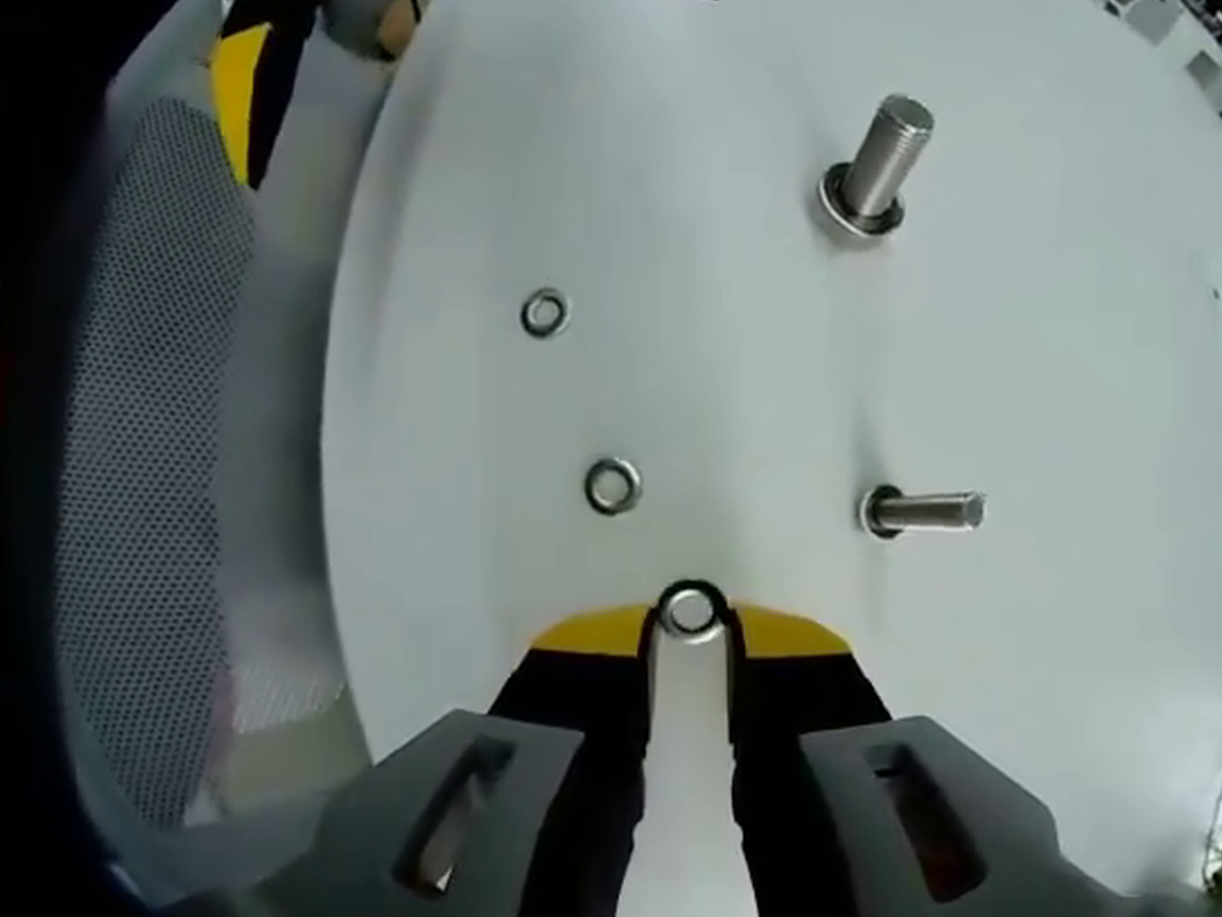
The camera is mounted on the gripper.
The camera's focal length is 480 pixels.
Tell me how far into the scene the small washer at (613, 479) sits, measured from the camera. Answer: About 15.9 centimeters from the camera.
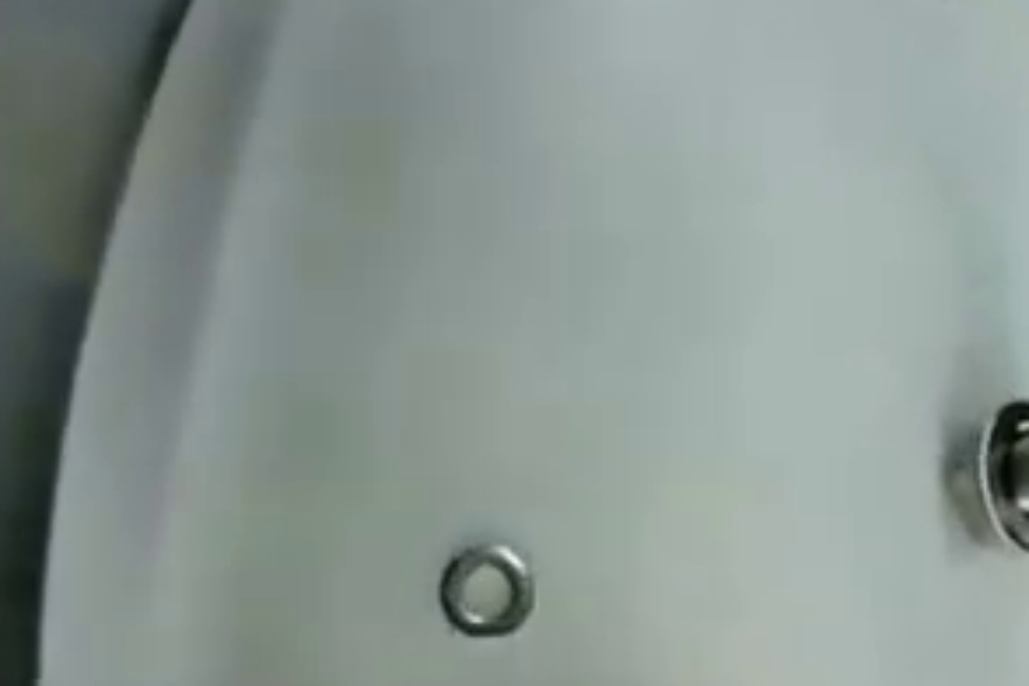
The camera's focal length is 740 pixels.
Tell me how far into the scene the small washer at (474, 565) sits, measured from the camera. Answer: About 15.5 centimeters from the camera.
